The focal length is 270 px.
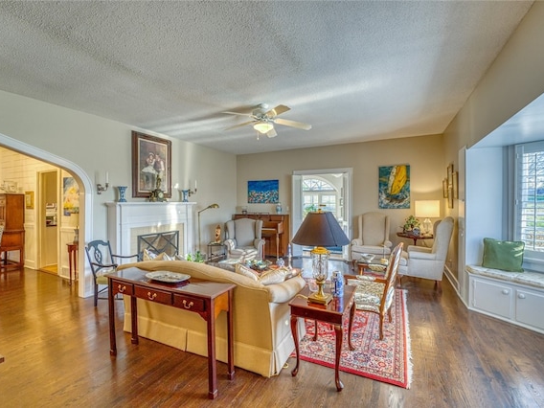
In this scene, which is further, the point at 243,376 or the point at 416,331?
the point at 416,331

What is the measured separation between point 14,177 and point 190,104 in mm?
5350

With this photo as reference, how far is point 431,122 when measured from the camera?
494cm

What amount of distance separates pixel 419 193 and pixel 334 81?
3946 mm

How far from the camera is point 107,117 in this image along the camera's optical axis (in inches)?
174

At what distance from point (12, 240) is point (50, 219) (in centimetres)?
78

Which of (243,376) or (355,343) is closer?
(243,376)

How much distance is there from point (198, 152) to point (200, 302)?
5.05 metres

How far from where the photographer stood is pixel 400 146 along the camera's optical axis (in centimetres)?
617

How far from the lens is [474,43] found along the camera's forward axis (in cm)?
246

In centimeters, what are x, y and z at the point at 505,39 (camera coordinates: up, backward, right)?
(142, -242, 201)

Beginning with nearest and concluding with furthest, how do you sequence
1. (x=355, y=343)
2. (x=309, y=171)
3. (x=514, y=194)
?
(x=355, y=343), (x=514, y=194), (x=309, y=171)

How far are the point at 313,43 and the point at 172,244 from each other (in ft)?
15.2

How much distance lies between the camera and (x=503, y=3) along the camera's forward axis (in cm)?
198

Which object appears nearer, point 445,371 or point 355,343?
point 445,371

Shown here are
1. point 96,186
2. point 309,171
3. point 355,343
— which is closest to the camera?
point 355,343

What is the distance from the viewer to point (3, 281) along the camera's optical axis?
16.1ft

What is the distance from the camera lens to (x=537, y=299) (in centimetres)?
302

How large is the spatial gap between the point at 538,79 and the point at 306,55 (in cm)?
177

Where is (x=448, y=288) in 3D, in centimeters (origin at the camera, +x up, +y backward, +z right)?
(-139, -459, 290)

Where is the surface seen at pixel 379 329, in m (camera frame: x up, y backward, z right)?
(-1.30, -2.86, 1.11)

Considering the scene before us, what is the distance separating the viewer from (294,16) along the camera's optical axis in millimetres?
2052

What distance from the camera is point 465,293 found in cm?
384
